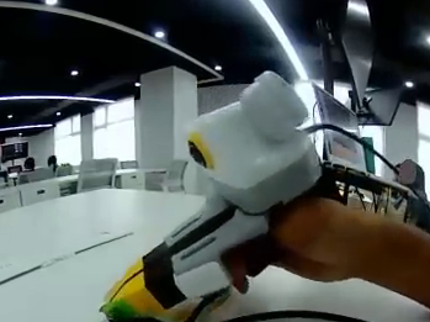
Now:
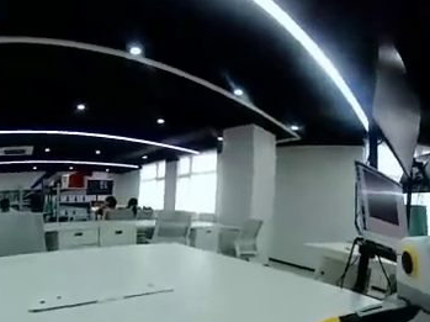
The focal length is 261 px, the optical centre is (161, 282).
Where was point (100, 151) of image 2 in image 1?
[12, 115]
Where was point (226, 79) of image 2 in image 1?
[144, 22]
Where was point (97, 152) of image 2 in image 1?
[10, 116]
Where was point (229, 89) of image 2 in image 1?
[148, 32]
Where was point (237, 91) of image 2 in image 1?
[156, 34]
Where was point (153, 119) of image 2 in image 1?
[67, 71]
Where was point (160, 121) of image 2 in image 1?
[74, 73]
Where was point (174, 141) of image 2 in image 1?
[89, 92]
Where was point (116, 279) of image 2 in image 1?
[55, 234]
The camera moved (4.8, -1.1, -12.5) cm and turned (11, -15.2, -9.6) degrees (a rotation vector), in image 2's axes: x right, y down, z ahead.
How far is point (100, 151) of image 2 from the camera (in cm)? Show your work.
In image 1: (12, 115)
Lens distortion: too large to triangulate
Estimated depth ~ 581.4 cm
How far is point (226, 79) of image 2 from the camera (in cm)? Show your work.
In image 1: (144, 22)
Lens distortion: too large to triangulate
Estimated depth ~ 255.6 cm
